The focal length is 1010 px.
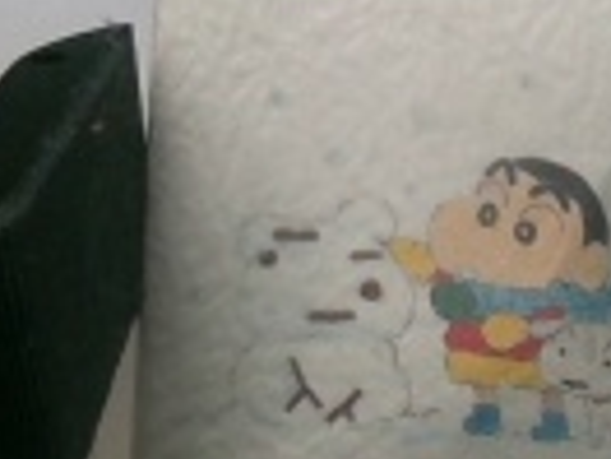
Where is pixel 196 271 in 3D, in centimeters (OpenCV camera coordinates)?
(-1.0, 0.4, 9.1)

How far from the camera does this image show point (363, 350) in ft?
0.292

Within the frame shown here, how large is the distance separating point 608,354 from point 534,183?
0.66 inches

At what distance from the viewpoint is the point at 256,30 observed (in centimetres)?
9.4

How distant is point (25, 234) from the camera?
0.231 ft

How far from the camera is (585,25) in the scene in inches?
3.70

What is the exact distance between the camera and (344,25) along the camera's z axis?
0.094m

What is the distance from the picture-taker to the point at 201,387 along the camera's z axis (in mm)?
89

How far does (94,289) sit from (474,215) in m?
0.034

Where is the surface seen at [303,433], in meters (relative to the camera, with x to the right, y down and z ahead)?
(0.000, 0.018, 0.088)

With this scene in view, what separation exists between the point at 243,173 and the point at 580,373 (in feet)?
0.116

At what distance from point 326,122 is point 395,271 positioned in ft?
0.049

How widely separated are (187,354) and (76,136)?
0.022m

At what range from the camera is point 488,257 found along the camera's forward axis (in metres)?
0.090

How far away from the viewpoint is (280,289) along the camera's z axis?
90mm

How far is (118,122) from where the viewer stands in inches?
3.46

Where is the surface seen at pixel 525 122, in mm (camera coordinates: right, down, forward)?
(21, -10, 92)
